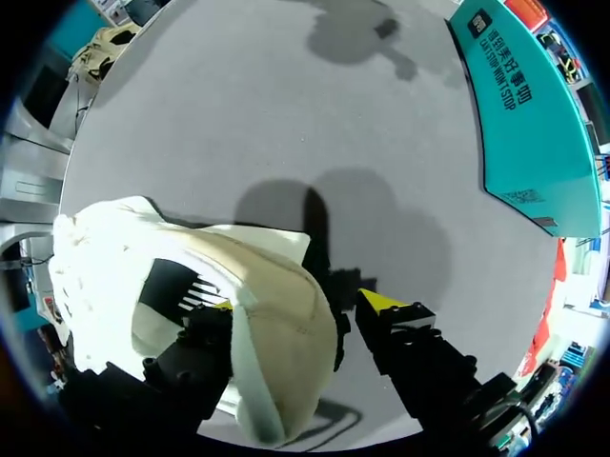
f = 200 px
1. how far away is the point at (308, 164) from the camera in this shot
151 millimetres.
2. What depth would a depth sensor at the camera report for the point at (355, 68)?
155 millimetres.
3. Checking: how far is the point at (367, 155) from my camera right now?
152 millimetres.
